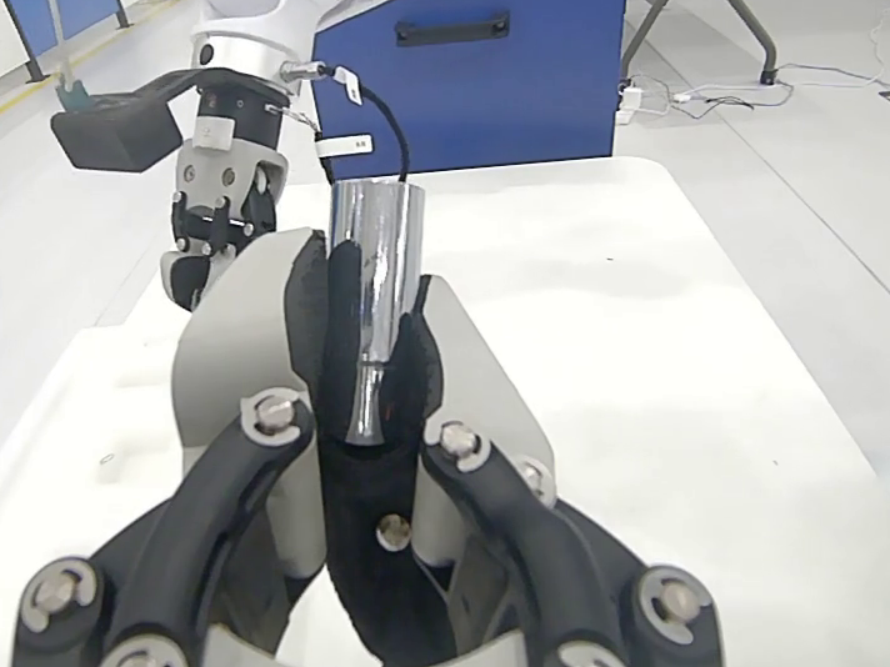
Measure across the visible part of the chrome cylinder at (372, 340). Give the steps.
Real size ~ 5.5 cm
Edges: (369, 444), (378, 178)
Size in pixels = sqrt((378 - 369)**2 + (444 - 178)**2) = 266 px
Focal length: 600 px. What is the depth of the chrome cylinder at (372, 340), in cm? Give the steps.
Depth = focal length * real size / size in pixels = 600 * 5.5 / 266 = 12.4 cm
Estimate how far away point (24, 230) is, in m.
2.240
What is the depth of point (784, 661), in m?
0.282
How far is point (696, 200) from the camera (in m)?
1.780
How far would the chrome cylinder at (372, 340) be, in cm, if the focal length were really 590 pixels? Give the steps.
Depth = focal length * real size / size in pixels = 590 * 5.5 / 266 = 12.2 cm
